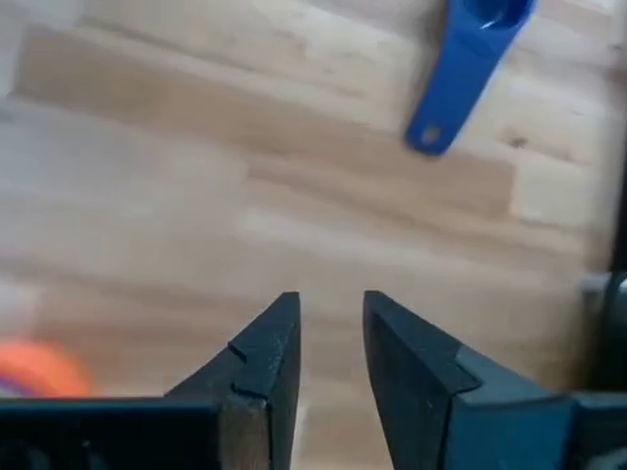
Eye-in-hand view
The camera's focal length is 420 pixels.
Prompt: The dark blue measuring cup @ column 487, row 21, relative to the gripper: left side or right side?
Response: right

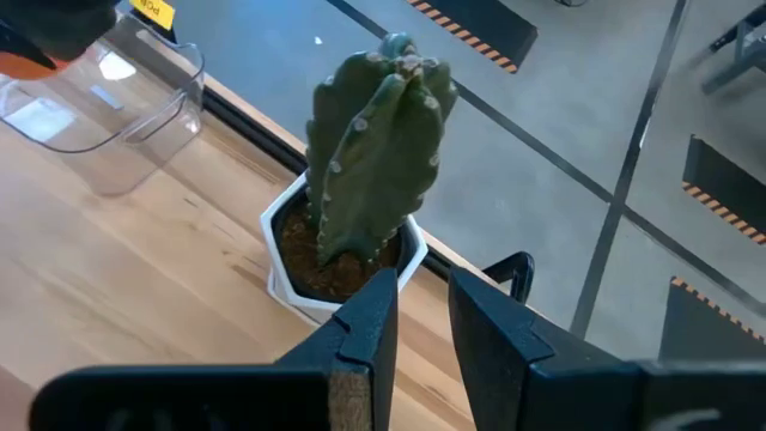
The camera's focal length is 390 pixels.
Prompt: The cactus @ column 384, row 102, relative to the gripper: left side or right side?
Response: left

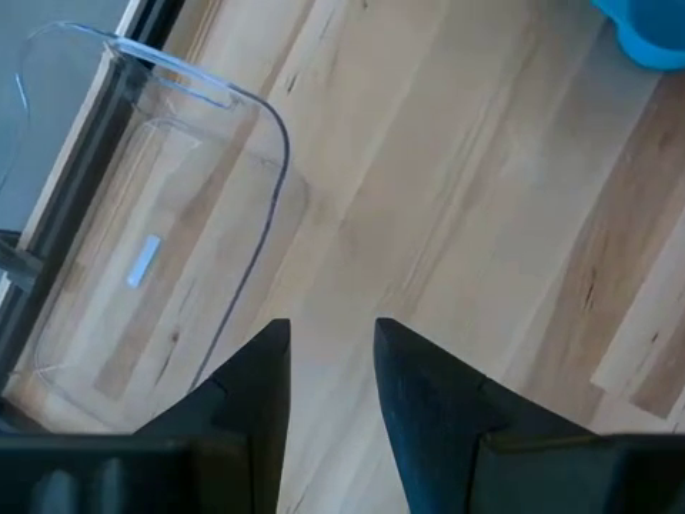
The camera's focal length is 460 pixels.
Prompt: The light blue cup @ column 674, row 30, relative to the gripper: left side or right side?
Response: right

